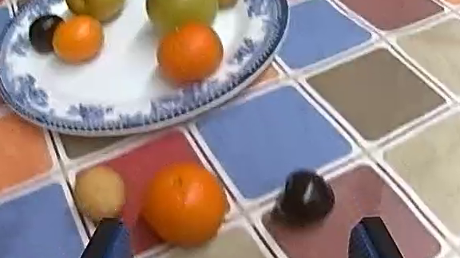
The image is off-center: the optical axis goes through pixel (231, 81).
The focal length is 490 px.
<question>in camera coordinates (x forward, y left, z up), what is the position of the dark plum? use centimeters.</question>
<answer>22.5, -2.9, -4.7</answer>
